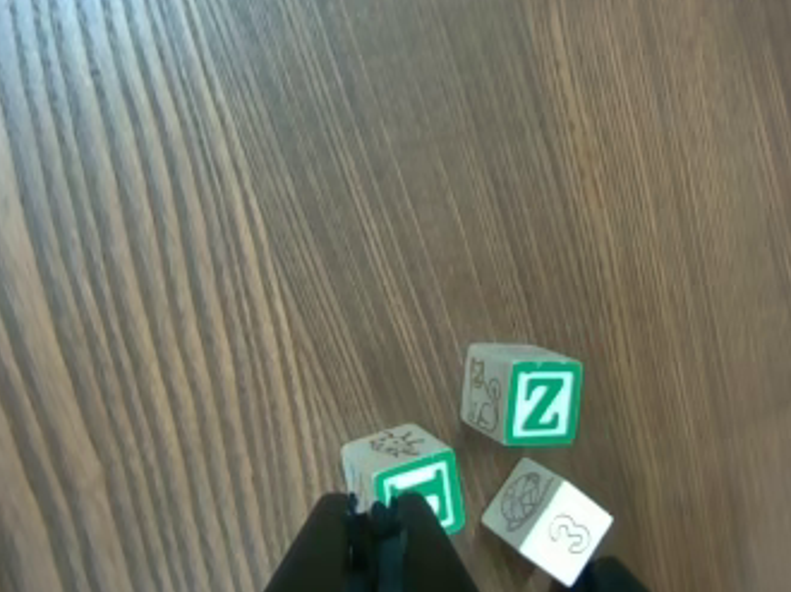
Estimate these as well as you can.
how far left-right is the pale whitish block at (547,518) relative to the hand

6.0 centimeters to the right, roughly.

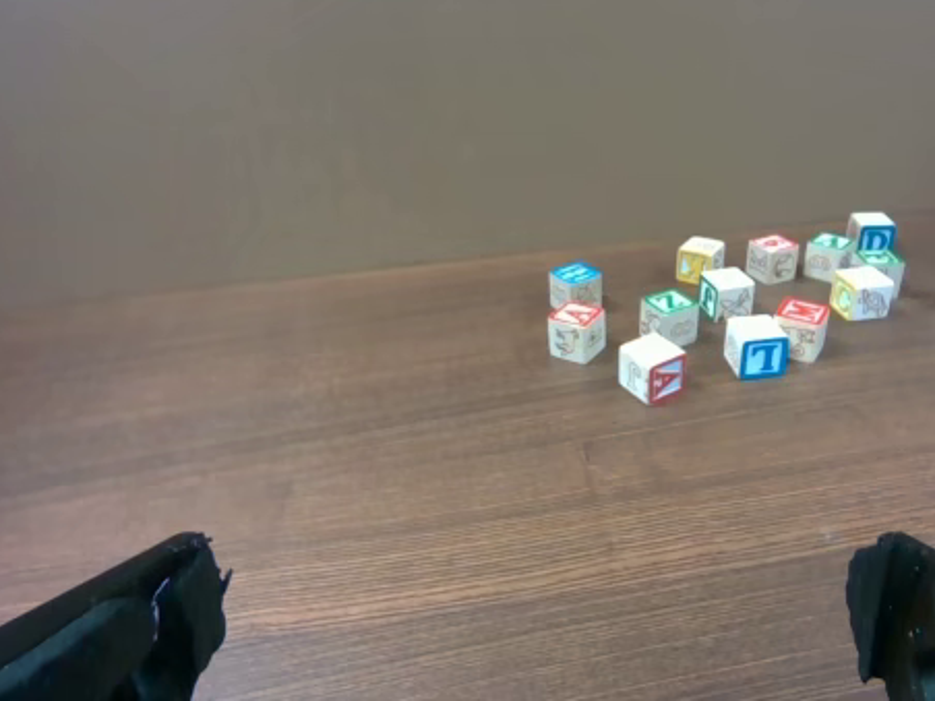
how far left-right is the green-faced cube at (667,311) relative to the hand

8.1 centimeters to the right, roughly.

